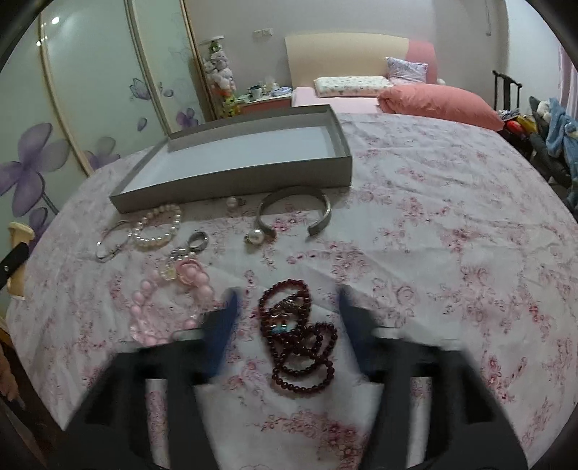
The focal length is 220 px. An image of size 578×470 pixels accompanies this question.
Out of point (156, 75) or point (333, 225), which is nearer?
point (333, 225)

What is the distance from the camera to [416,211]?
182 millimetres

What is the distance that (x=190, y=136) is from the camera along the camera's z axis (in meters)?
0.374

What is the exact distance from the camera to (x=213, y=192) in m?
0.230

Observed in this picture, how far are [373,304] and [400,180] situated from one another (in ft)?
0.489

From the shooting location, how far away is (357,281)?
0.485 feet

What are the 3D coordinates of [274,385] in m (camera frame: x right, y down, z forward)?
(-0.009, 0.088, 0.108)

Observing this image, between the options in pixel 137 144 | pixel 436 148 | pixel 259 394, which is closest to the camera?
pixel 259 394

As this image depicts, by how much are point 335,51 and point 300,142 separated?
1.962 m

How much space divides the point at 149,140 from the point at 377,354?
1.644m

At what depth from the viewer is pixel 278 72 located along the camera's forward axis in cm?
172.4

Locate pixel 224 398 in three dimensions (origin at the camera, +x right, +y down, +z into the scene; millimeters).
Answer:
(-39, 99, 104)

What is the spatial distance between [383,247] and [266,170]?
0.126 m

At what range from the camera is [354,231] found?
179 millimetres

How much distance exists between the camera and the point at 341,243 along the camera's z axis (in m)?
0.172

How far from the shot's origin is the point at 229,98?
1775mm

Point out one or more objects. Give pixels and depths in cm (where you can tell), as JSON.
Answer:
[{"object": "silver cuff", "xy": [294, 209], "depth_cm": 20.7}, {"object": "thin silver bangle", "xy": [110, 244]}, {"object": "dark red bead necklace", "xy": [296, 332]}, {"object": "round table", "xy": [451, 235], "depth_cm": 15.7}, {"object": "pearl earring", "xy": [256, 237], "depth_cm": 18.0}, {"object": "pink bead bracelet", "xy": [169, 300]}]

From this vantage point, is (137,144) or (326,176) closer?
(326,176)
